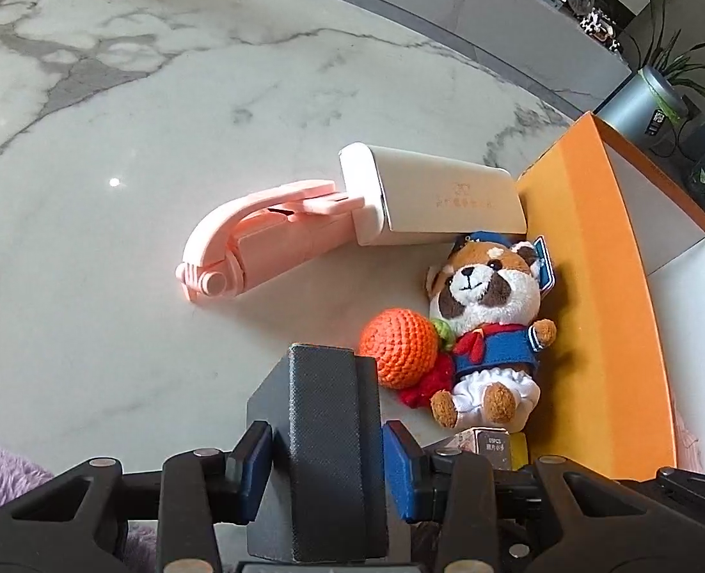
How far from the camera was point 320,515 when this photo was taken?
0.128 meters

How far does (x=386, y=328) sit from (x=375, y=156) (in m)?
0.094

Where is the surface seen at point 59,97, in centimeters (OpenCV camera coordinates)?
(-19.8, -13.4, 26.4)

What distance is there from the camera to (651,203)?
0.374m

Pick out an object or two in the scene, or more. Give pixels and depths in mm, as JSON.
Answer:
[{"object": "black textured box", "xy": [329, 403], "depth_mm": 148}, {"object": "marble table", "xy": [72, 146], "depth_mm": 251}]

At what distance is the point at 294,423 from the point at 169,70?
298mm

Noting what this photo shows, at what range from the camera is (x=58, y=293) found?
0.208 m

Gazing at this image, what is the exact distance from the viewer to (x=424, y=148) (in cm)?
39.3

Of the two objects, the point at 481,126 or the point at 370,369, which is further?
the point at 481,126

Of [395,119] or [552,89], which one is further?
[552,89]

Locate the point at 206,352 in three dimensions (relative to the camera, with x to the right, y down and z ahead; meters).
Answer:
(-0.073, 0.033, 0.229)

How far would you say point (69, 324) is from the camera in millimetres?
204

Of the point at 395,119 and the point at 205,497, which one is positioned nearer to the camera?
the point at 205,497

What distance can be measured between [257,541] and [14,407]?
0.425ft

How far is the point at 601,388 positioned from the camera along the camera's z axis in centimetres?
23.2

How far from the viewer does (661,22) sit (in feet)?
4.947

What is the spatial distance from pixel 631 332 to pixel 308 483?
193mm

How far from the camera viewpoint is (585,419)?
0.765ft
